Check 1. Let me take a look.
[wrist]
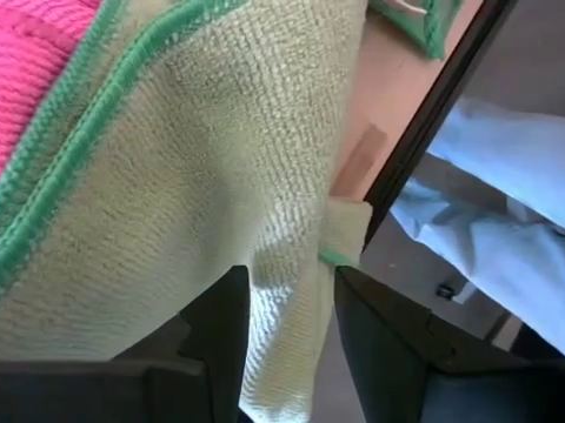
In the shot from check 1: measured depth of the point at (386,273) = 1340 millimetres
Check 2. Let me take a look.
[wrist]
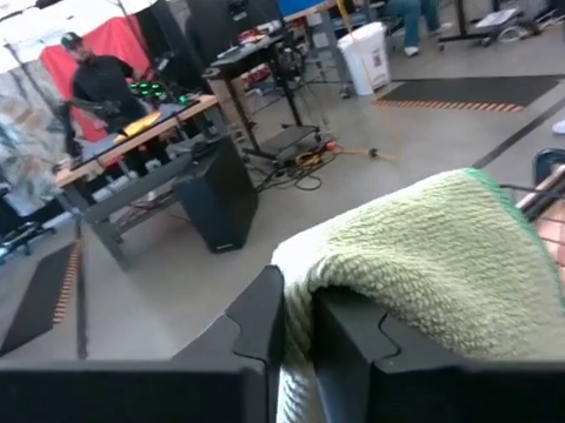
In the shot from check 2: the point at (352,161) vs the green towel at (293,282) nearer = the green towel at (293,282)
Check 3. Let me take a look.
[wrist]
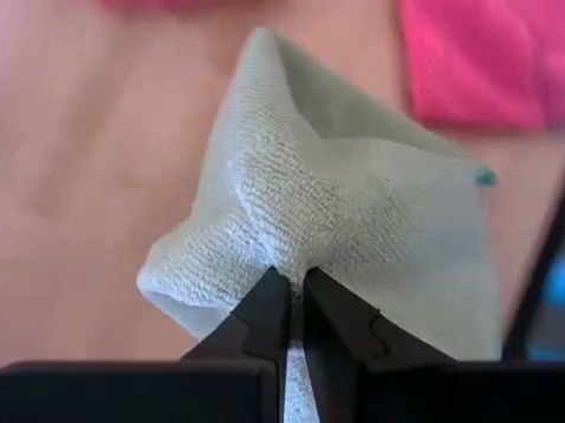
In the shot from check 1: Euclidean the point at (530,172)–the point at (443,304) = 984 millimetres
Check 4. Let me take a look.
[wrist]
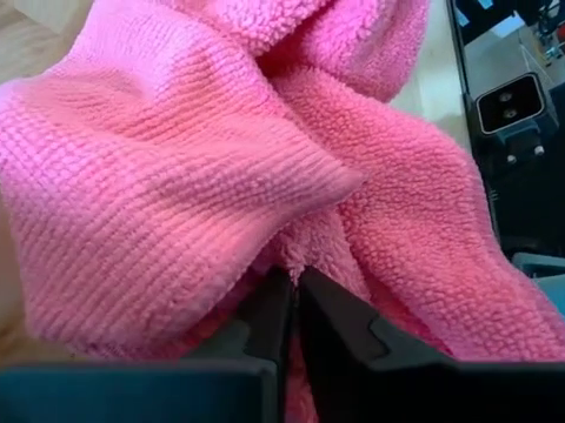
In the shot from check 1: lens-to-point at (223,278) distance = 93 millimetres
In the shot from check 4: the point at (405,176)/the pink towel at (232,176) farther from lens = the point at (405,176)
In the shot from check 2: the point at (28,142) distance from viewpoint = 3831 millimetres
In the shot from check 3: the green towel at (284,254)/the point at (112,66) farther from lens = the point at (112,66)
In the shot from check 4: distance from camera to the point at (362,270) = 108 millimetres
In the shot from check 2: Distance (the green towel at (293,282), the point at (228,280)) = 2273 millimetres
